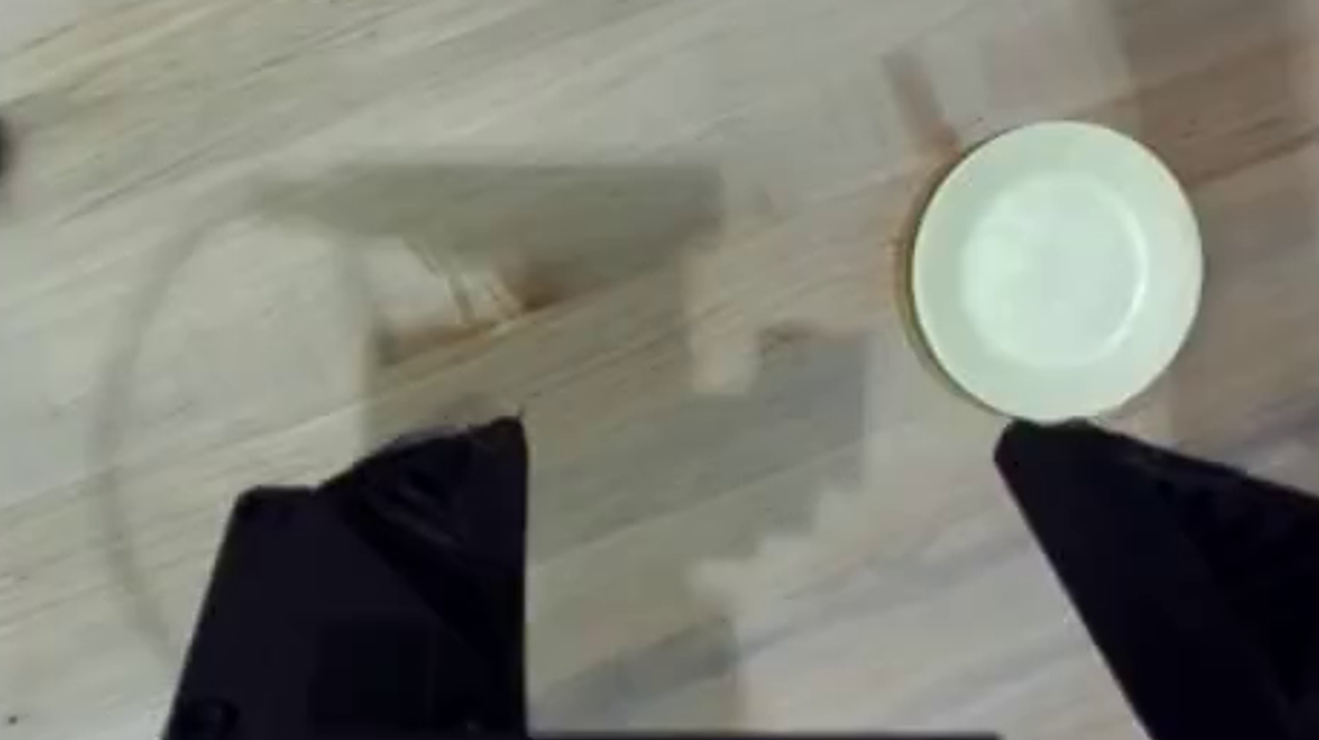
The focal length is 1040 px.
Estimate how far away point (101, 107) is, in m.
0.383
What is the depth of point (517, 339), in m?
0.398
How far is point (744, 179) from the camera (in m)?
0.400
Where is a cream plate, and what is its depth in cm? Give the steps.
Position in the image: (1053, 268)
Edges: (904, 271), (1205, 271)
Span in the image = 1205 - 904 = 301 px
Real span: about 11.9 cm
Depth = focal length * real span / span in the image = 1040 * 11.9 / 301 = 41.1 cm
